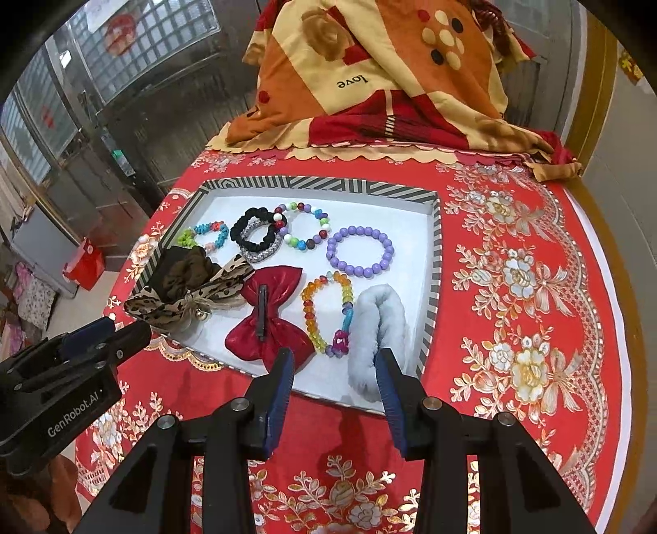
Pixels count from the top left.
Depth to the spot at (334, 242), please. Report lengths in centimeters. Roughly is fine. 27
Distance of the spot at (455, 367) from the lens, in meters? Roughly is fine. 0.20
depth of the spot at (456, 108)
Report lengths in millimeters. 309
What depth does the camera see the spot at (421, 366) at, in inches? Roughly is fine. 7
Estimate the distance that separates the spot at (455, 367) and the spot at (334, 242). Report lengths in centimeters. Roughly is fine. 17
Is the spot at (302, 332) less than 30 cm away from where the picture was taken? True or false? True.
